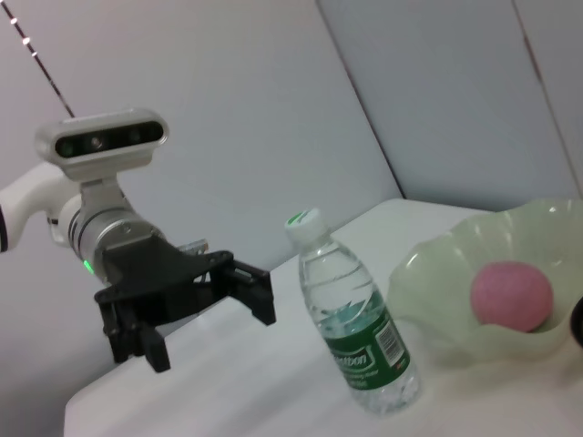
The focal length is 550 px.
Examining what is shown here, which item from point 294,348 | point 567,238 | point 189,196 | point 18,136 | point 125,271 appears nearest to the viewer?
point 125,271

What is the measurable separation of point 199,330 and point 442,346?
39.7 cm

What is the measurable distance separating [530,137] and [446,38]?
147 millimetres

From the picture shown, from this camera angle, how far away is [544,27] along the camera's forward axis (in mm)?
511

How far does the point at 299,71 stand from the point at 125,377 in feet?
1.678

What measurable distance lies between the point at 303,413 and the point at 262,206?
1.371 feet

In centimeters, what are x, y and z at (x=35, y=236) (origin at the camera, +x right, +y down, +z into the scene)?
(-35.1, 2.1, 74.5)

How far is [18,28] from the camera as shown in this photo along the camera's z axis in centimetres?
70.9

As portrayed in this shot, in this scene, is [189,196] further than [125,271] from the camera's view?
Yes

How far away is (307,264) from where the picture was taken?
0.421 m

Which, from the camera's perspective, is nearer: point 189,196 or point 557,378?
point 557,378

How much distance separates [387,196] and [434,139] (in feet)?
0.612

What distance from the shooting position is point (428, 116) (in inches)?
29.66

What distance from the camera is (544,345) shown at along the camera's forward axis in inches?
16.56

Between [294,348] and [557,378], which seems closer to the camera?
[557,378]

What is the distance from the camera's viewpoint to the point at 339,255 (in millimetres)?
420

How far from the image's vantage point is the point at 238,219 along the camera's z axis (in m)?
0.851

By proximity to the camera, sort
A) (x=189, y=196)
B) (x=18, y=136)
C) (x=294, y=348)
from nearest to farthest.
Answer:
1. (x=294, y=348)
2. (x=18, y=136)
3. (x=189, y=196)

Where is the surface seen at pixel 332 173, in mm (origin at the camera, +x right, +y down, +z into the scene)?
(56, -76, 897)

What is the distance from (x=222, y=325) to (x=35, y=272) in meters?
0.261

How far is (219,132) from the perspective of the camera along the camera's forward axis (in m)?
0.821

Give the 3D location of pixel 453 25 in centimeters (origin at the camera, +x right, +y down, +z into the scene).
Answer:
(17.1, -21.5, 61.4)

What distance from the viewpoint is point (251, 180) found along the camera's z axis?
2.789ft
